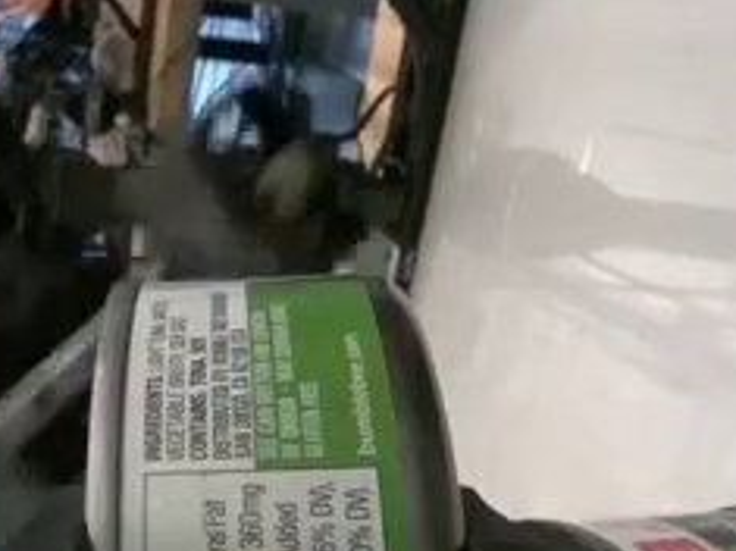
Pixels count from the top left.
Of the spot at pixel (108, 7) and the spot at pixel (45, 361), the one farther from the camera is the spot at pixel (108, 7).
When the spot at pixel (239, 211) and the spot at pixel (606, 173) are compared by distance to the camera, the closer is the spot at pixel (239, 211).
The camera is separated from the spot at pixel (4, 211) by 263 mm.
